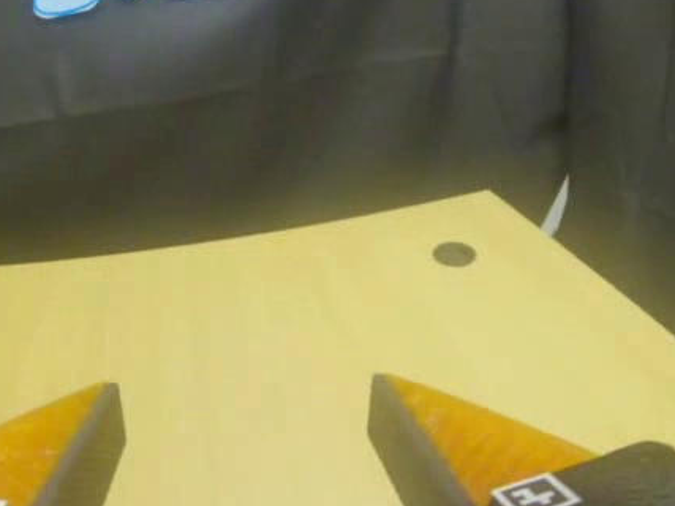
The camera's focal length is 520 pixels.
I'd like the distance from the camera to the wooden table @ (204,331). Report lengths in cm. A rough figure will do. Number only. (Use 'missing' if it's out of view.) 47
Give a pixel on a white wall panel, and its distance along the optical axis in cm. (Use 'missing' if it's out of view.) missing
Report the depth value at the surface at (166,22). Report lengths in cm. A rough figure will do. Number only. 60
Let me know whether the surface at (603,313) is farther from the camera than 100 centimeters. Reply YES or NO. NO
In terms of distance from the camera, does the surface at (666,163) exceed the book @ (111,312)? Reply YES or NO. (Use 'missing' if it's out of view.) missing
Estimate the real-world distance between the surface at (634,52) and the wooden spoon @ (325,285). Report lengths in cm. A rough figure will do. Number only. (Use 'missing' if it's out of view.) missing
